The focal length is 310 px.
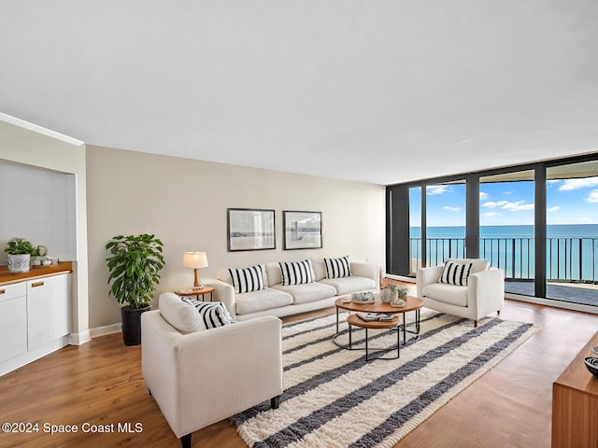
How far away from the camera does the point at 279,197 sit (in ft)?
18.8

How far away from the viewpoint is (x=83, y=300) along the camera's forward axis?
3.78 meters

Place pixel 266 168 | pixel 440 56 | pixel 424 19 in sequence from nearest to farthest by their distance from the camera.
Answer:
pixel 424 19 < pixel 440 56 < pixel 266 168

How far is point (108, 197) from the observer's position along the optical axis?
402cm

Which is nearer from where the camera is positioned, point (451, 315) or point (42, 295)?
point (42, 295)

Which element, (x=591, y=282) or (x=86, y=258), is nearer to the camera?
(x=86, y=258)

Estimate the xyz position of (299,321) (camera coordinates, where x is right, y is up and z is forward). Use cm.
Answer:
(1, -139, 446)

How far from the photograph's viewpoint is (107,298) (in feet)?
13.2

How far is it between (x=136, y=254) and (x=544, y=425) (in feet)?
13.3

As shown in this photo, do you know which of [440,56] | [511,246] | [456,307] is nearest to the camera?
[440,56]

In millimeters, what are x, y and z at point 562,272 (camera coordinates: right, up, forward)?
(5372, -979, 6367)

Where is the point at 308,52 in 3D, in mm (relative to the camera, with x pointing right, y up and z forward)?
(60, 1054, 1923)

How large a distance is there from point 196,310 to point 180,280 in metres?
2.45

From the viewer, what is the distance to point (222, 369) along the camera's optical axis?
2041 millimetres

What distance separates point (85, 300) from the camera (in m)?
3.81

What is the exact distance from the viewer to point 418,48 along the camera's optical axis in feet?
6.19

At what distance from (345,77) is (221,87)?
3.05 ft

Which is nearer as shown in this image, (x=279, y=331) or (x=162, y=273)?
(x=279, y=331)

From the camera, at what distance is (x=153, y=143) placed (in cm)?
387

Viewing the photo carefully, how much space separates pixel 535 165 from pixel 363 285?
356 cm

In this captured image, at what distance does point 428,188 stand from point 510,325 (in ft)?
11.9

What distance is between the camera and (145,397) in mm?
2555

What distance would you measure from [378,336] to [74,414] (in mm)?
3037
